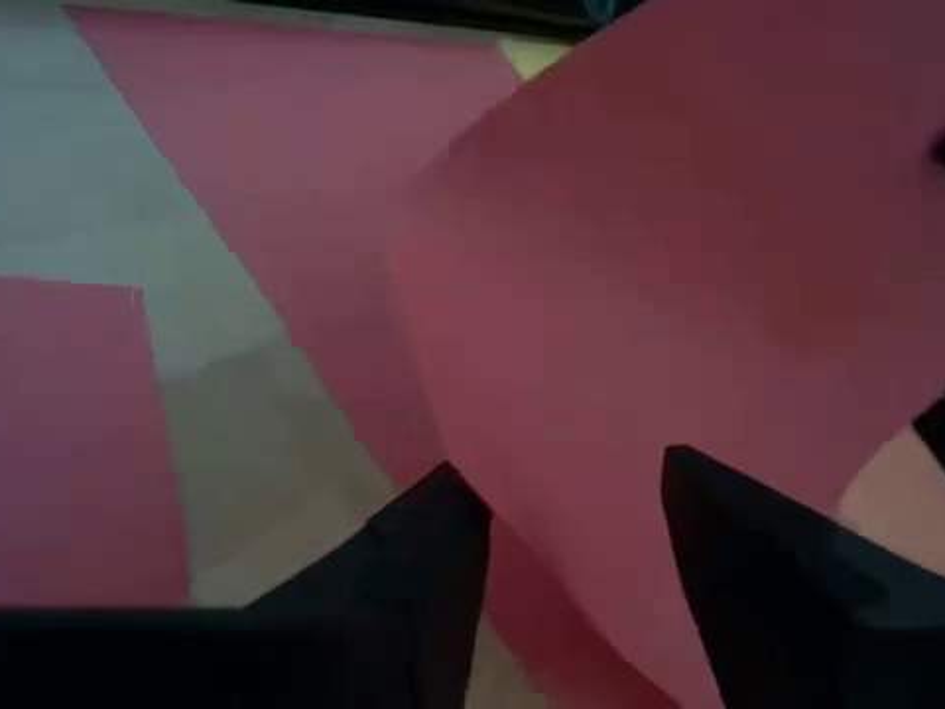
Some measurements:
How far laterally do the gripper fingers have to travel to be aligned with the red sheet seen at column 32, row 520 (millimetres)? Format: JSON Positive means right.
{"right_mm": -104}
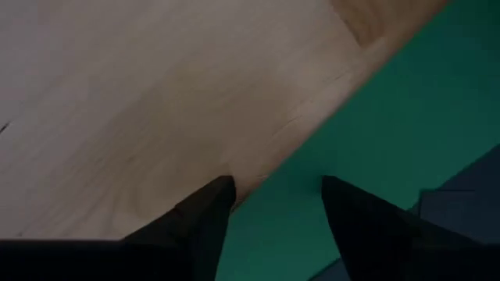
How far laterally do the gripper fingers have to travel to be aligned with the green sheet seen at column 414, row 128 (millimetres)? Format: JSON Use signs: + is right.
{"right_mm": 61}
